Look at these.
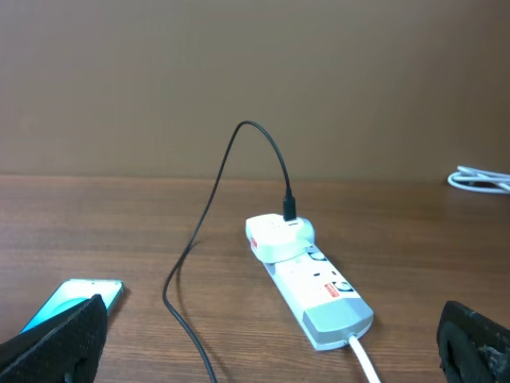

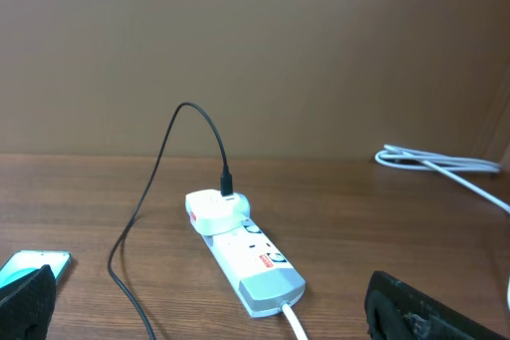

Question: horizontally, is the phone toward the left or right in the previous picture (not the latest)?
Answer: left

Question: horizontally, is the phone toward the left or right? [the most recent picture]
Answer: left

